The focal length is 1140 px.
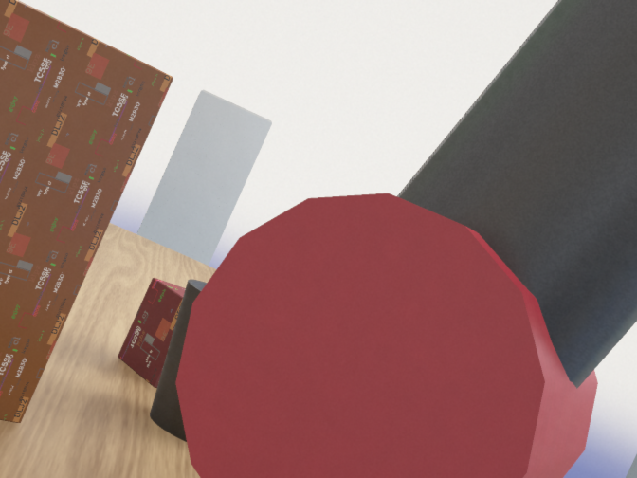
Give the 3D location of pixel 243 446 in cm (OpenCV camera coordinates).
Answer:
(-2.0, 5.6, 30.7)

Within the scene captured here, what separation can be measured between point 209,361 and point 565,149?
0.367 feet

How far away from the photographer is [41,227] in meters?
0.594

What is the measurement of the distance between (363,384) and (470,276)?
0.040 meters

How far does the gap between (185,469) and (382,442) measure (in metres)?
0.409

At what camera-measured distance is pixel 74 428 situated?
66.4cm

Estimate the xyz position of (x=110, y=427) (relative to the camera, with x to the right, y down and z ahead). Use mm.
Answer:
(-128, 116, 700)

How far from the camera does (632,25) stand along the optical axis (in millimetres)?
302

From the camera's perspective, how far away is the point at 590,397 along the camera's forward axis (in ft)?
1.216

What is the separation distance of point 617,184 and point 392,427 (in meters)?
0.087

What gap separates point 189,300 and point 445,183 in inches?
17.74

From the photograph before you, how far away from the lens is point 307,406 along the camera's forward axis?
0.302m

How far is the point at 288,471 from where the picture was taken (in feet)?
0.991

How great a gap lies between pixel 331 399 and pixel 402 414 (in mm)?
20

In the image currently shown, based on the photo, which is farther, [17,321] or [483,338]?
[17,321]

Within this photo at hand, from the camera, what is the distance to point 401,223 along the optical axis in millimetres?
300

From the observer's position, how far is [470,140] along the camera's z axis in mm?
322

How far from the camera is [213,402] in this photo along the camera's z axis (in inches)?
12.28

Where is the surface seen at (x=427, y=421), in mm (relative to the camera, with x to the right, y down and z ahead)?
(28, 46, 291)
